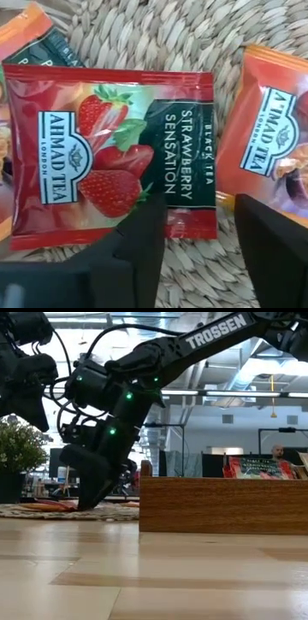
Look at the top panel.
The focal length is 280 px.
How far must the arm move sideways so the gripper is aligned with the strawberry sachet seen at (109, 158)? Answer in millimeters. Left by 34 mm
